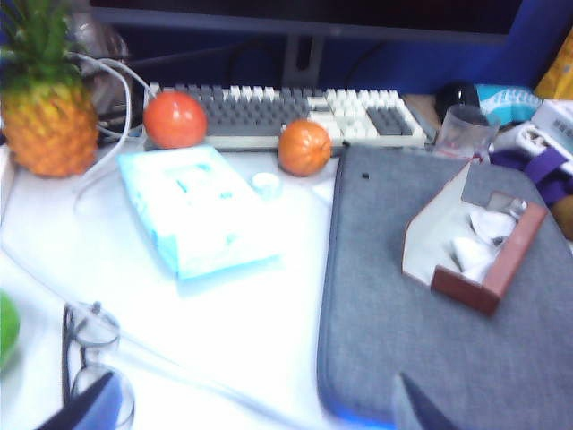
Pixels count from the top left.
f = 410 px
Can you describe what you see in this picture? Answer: It's a cluttered desk seen from above, with a keyboard in front of a monitor along the back. A pineapple, a red fruit or vegetable and an orange sit near the keyboard, and a light blue and white package lies on the white tabletop. On the right, a small open box rests on a dark grey mat, and a pair of glasses is at the lower left.
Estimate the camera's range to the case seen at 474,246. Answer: 42.6 cm
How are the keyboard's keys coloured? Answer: The keys are a mix of dark grey and off-white.
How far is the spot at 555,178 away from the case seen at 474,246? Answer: 26.0 cm
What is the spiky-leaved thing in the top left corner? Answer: A pineapple
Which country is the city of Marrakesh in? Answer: Morocco
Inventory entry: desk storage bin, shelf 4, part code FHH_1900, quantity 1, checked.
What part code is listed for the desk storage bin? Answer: The part code listed is FHH_1900.
